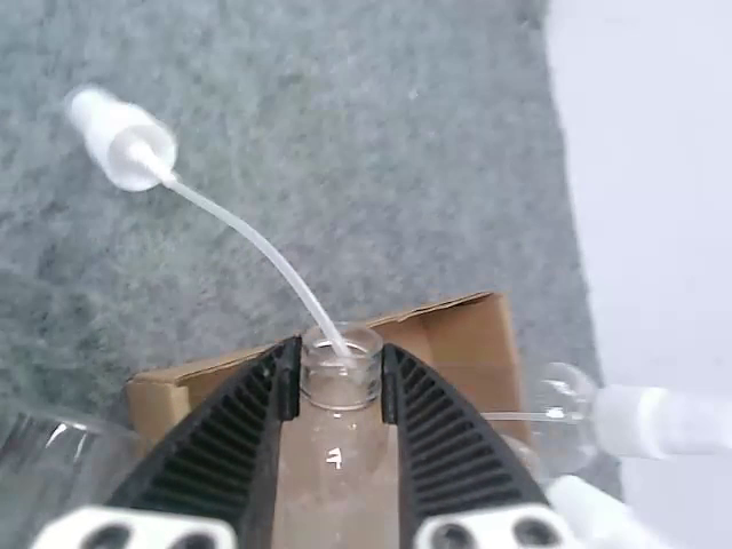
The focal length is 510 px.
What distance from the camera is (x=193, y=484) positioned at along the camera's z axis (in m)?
0.078

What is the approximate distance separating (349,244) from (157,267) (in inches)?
3.55

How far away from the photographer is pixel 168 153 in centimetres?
18.0

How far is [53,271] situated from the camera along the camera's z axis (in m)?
0.173

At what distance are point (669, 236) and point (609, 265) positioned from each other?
45mm

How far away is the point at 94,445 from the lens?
172mm

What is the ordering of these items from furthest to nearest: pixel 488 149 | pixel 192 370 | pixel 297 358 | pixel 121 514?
pixel 488 149 > pixel 192 370 > pixel 297 358 > pixel 121 514

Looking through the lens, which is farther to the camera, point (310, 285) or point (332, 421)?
point (310, 285)

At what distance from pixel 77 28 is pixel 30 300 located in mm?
100

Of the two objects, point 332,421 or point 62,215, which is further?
point 62,215

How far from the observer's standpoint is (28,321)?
16.6 centimetres

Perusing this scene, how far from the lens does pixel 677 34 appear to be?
1.053ft

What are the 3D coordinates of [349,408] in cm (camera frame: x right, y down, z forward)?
(-0.7, 3.2, 12.5)

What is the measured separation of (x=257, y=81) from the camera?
9.12 inches

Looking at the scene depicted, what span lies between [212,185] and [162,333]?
63 mm

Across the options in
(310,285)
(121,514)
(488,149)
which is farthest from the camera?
(488,149)

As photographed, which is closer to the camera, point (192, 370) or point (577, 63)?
point (192, 370)

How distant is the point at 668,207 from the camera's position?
1.100 ft

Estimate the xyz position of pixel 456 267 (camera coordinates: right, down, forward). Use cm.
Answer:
(4.6, -0.5, 29.7)

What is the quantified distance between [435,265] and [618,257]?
0.518ft

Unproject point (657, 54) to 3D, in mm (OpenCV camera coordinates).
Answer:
(179, -142, 331)

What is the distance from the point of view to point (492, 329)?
242 millimetres

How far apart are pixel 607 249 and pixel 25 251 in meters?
0.344
